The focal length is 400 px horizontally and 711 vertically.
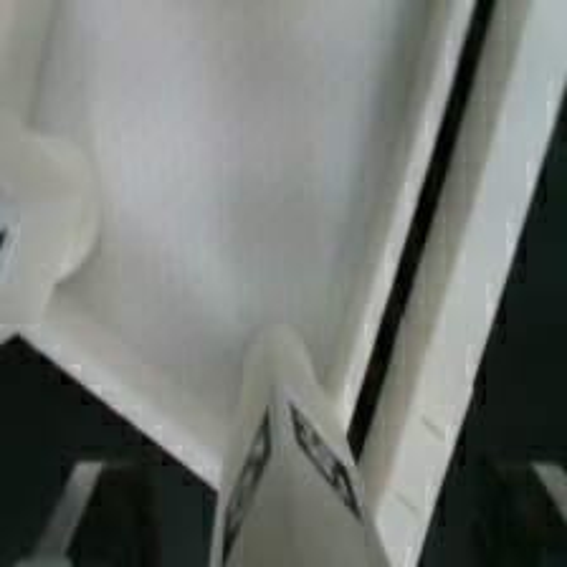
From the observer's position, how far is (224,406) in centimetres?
18.2

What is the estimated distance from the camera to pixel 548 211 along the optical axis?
185 millimetres

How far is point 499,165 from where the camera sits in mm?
151

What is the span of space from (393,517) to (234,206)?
3.87 inches

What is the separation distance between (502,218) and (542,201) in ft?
0.158

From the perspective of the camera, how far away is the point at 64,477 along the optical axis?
18.3cm

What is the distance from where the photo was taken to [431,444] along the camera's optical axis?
15.9 centimetres

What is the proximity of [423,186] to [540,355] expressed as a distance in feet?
0.249

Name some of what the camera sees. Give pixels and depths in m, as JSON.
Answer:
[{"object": "held post", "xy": [292, 469], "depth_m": 0.088}]

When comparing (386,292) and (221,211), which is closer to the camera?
(386,292)

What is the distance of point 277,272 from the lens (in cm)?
17.8

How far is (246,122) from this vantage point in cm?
17.1

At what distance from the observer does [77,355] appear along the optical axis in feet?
0.513

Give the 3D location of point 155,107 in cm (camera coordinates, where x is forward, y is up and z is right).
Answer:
(16.8, 4.0, -5.5)

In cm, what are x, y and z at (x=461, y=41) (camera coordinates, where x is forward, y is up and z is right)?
(15.3, 5.1, 6.7)

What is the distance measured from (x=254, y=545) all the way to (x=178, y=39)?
126 millimetres

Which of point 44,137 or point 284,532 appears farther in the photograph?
point 44,137

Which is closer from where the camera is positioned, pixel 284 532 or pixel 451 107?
pixel 284 532
